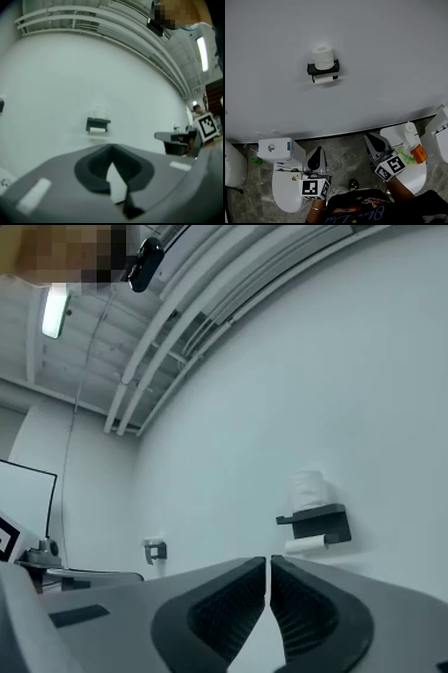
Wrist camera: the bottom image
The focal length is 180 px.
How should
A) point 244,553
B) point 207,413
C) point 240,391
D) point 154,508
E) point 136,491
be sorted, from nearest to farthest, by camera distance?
point 244,553 < point 240,391 < point 207,413 < point 154,508 < point 136,491

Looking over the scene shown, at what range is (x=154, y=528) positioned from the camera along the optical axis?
1.30 m

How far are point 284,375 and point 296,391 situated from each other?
12.6 cm

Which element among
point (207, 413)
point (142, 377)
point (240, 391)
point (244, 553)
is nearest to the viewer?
point (244, 553)

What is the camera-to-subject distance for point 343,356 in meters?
0.51

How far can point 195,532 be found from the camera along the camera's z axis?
0.88 m

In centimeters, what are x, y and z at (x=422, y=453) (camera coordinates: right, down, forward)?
(46.2, -0.3, 25.9)

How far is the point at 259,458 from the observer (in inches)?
26.54

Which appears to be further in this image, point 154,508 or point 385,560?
point 154,508

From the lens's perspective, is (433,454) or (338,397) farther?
(338,397)

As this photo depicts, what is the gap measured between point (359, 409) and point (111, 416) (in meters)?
2.36

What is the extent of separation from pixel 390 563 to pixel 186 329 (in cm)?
202.4

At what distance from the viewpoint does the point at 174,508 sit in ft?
3.64

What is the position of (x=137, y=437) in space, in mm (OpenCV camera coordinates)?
(-1247, -171, 2557)

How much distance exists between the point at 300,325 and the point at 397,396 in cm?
62.4

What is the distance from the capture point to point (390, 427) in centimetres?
34.1

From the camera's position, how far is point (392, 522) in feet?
0.90

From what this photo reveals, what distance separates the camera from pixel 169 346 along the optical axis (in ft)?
4.60

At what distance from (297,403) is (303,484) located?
0.34 metres

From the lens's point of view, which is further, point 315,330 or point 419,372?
point 315,330

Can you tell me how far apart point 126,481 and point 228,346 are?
1.91 metres

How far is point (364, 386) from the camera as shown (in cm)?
42.8

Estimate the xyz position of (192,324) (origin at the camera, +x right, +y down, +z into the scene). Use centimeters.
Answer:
(-32.5, -112.6, 150.4)
